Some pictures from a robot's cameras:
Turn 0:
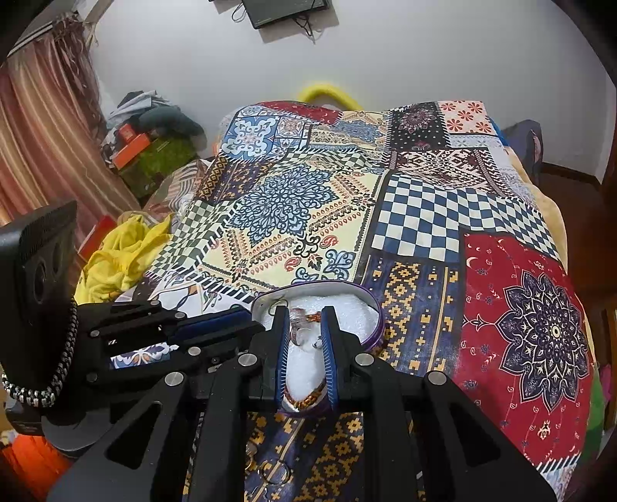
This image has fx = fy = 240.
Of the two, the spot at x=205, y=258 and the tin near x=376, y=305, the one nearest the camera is the tin near x=376, y=305.
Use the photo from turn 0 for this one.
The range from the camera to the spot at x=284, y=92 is one hundred ten centimetres.
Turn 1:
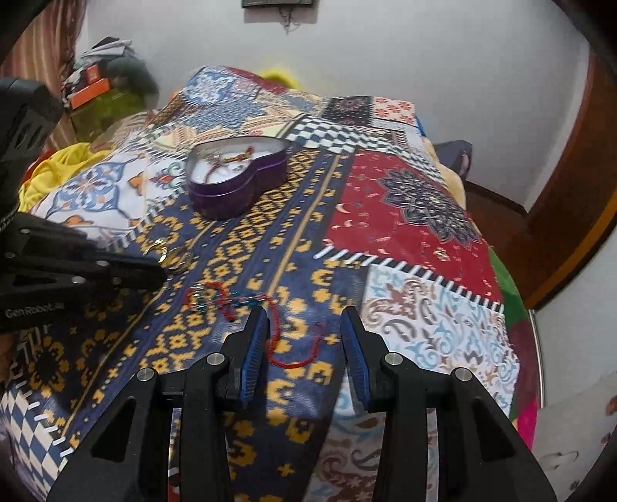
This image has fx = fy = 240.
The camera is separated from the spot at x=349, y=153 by twenty-seven centimetres.
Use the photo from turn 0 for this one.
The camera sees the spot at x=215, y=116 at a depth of one hundred thirty-two centimetres.
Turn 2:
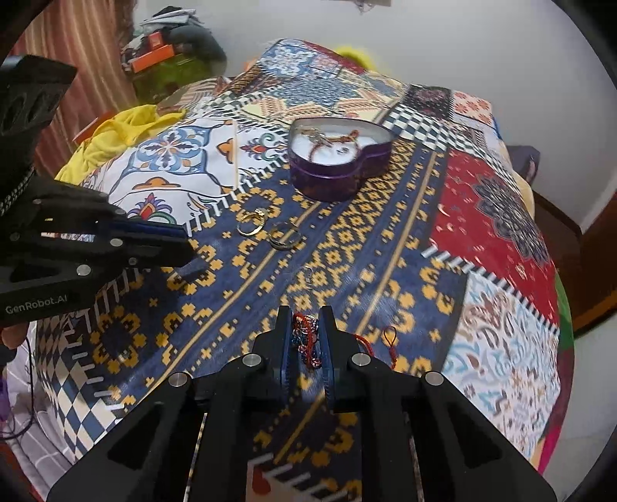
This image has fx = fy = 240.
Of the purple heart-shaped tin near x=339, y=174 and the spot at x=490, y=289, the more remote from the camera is the purple heart-shaped tin near x=339, y=174.
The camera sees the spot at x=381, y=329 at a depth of twelve centimetres.
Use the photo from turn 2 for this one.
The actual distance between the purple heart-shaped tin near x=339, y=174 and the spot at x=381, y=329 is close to eleven centimetres.
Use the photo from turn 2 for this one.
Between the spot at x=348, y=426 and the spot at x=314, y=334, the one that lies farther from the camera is the spot at x=314, y=334.
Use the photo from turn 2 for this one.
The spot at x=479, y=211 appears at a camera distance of sixteen centimetres.
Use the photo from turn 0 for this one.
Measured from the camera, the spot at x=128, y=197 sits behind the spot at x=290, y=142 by ninety-seven centimetres.
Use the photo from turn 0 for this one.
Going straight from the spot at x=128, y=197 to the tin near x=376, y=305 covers one hundred ninety-five centimetres.
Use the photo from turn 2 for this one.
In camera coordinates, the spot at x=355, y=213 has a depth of seventeen centimetres.
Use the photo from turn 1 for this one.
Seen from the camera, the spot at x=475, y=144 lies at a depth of one hundred ten centimetres.
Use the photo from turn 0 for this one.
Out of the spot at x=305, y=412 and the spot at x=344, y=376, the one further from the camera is the spot at x=305, y=412.
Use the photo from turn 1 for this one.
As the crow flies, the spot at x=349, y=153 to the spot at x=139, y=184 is twenty-four centimetres.
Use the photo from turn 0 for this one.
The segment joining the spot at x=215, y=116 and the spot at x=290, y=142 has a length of one hundred twenty-one centimetres.
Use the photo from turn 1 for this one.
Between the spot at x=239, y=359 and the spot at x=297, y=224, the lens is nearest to the spot at x=239, y=359.
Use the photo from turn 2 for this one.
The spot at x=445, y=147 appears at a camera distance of twenty-four centimetres.
